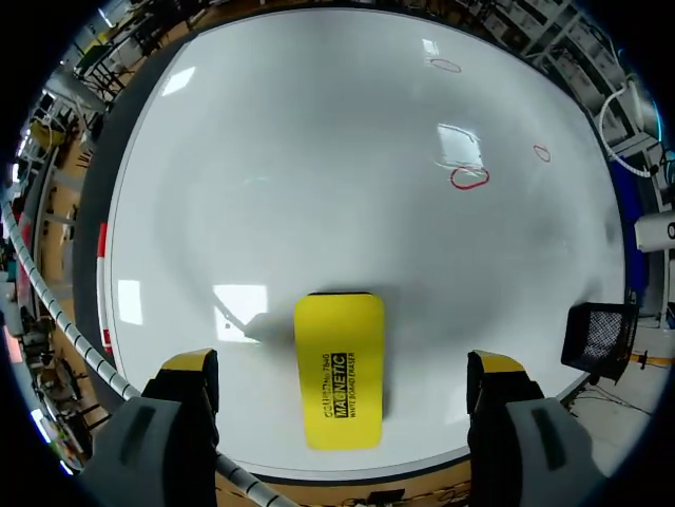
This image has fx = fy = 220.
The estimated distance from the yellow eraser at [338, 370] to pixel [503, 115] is 29.6 centimeters.
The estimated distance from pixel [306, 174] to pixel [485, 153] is 16.1 centimeters.
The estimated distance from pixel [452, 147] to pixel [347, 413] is 21.1 centimeters.
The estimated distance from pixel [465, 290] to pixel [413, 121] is 14.2 centimeters.
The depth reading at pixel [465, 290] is 14.5 centimeters.
